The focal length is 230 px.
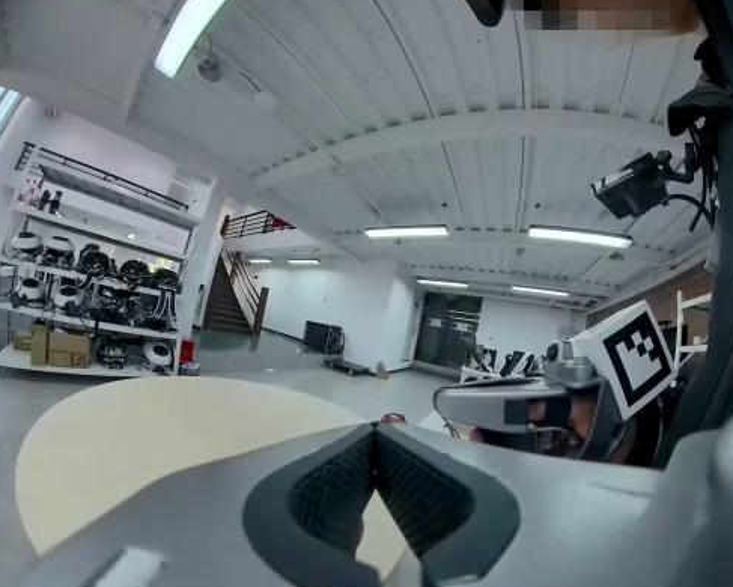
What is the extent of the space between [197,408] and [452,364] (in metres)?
5.396

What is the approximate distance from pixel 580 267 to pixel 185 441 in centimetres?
526.5

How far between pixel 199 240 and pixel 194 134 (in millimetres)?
1332

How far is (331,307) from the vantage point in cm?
551.1

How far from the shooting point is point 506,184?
2151 mm

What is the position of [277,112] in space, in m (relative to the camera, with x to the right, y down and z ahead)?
(-0.856, -1.764, 1.825)

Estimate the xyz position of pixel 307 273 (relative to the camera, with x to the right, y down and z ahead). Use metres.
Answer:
(-1.552, -0.549, 5.929)

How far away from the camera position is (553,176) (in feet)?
5.792

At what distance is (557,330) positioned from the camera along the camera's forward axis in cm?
432.8

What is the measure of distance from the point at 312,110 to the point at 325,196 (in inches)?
62.09

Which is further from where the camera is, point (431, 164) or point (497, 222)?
point (497, 222)

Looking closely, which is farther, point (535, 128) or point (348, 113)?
point (348, 113)

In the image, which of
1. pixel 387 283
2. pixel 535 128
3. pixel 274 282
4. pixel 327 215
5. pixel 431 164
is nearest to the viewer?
pixel 535 128

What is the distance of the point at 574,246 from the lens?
2.657 m

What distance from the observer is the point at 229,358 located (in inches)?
121.73

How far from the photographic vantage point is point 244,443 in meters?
0.486

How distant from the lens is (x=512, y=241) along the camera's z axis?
305.0 cm
